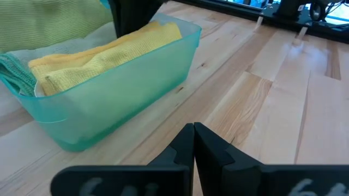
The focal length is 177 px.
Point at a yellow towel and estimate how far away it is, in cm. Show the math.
Pixel: (104, 51)
Edge pixels: (36, 79), (181, 33)
Size in pixels = √((181 - 36)² + (79 - 33)²) = 152 px
Physical size ≈ 14.6 cm
Depth = focal length · physical size / size in pixels = 177 · 14.6 / 152 = 17.0 cm
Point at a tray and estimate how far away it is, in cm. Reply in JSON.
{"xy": [120, 93], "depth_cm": 14.7}
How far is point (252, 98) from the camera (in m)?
0.226
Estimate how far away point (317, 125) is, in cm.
19.9
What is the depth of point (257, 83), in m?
0.255
